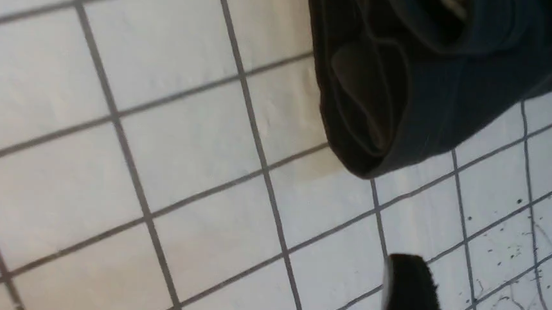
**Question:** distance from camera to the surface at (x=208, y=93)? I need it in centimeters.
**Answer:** The depth is 20.1 cm.

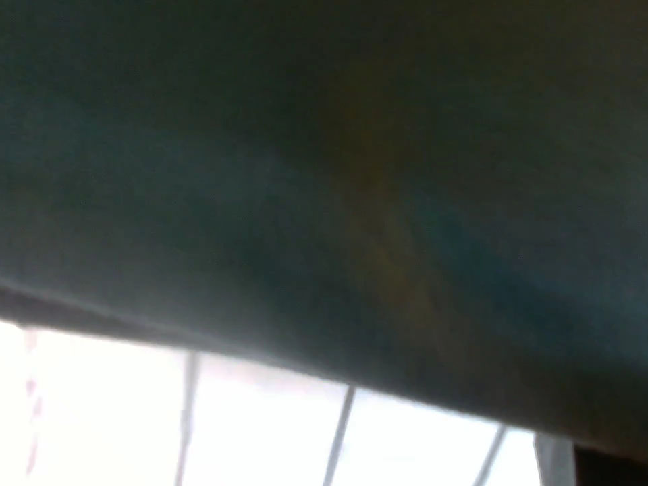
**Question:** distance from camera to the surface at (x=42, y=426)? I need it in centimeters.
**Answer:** The depth is 20.4 cm.

